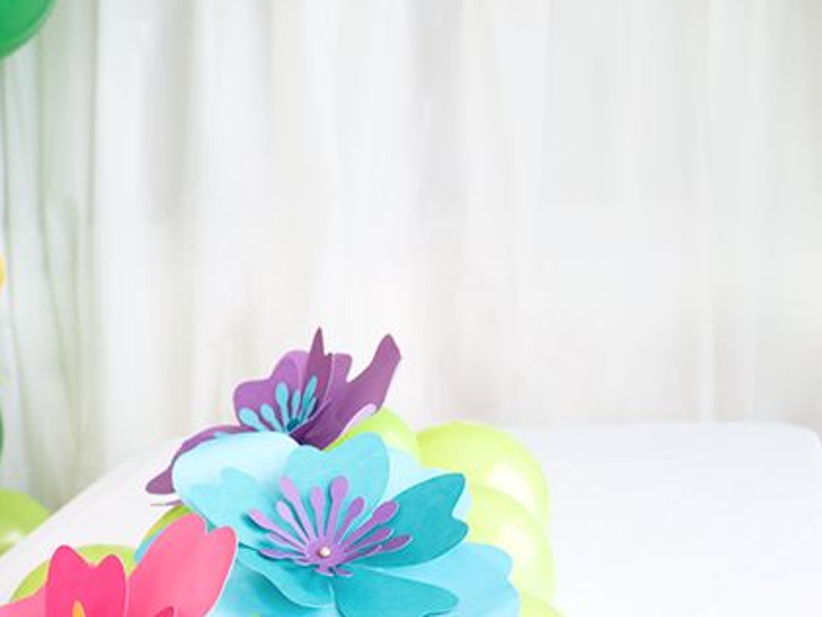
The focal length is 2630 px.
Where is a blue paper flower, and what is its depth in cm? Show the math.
Pixel: (340, 549)
Edges: (172, 475), (516, 616)
Size in the image = sqrt((516 - 172)**2 + (616 - 475)**2) = 372 px
True size ~ 20.5 cm
Distance from the camera = focal length * true size / size in the image = 2630 * 20.5 / 372 = 144.9 cm
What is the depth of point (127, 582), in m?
1.287
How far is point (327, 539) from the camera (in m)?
1.459
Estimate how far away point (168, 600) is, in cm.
126.4
